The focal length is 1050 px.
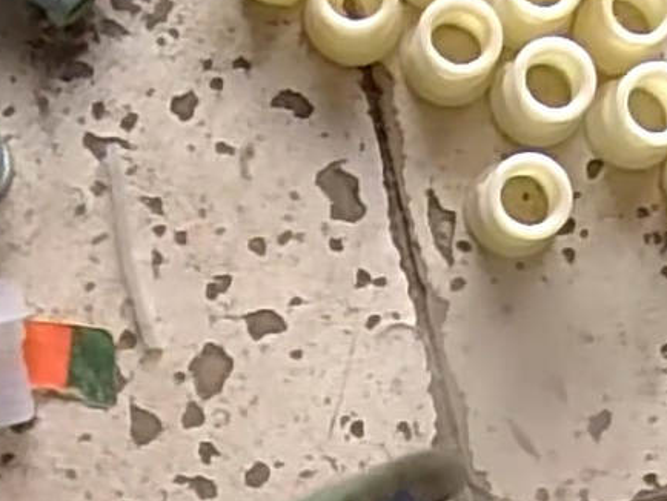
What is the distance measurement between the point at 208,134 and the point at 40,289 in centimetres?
9.8

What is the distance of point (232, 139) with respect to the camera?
47.1 cm

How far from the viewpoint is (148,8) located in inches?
18.72

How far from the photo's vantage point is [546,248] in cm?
46.8

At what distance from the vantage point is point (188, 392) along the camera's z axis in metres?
0.458

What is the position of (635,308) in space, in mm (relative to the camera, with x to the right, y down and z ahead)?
(136, 26, 466)

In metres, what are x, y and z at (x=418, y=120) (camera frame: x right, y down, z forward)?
(0.038, -0.058, 0.471)

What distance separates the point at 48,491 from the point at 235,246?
0.425 ft

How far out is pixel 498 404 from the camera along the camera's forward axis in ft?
1.507

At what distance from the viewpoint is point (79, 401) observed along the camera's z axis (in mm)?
455

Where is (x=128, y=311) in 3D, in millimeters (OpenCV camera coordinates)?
(-88, 26, 460)

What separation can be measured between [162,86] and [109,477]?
171 mm

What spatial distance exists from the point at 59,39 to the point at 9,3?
25 millimetres

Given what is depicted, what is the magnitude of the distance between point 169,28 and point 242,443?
0.186 meters

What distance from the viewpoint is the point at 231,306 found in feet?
1.517

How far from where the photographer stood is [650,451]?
1.511 ft

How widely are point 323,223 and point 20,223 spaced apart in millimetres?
130

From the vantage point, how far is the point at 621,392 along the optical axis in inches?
18.18
